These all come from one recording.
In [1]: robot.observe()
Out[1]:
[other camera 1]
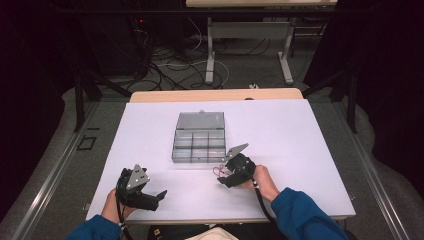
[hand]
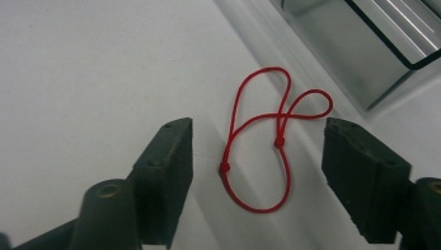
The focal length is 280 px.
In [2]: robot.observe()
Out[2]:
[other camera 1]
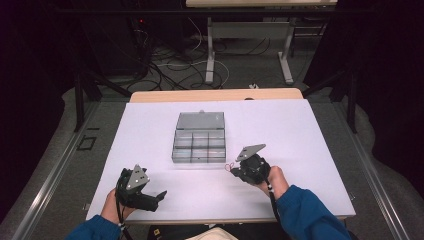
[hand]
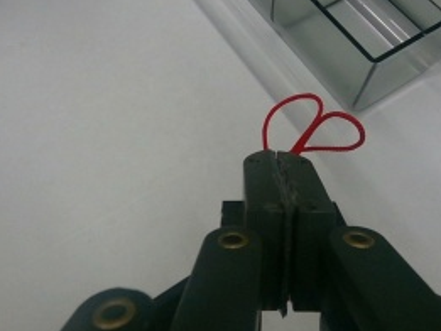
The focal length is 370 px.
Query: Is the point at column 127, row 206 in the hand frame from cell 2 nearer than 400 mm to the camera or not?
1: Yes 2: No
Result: 1
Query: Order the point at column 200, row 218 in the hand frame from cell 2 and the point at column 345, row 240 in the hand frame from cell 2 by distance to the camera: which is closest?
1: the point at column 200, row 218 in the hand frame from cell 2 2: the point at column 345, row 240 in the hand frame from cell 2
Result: 2
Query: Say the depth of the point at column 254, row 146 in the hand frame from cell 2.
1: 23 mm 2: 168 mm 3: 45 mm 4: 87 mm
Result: 2
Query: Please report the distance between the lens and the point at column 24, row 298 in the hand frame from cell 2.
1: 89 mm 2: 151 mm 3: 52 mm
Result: 2
